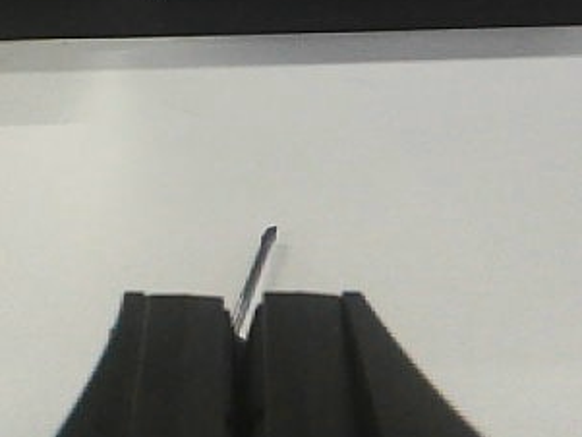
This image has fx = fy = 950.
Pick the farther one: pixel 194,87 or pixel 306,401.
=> pixel 194,87
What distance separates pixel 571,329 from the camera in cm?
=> 43.8 centimeters
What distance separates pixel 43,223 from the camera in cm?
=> 52.6 centimeters
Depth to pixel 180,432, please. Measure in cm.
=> 9.1 centimeters
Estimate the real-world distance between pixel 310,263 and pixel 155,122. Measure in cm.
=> 19.0 centimeters
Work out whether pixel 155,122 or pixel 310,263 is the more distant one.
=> pixel 155,122
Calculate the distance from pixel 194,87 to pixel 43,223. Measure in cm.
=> 17.9 centimeters
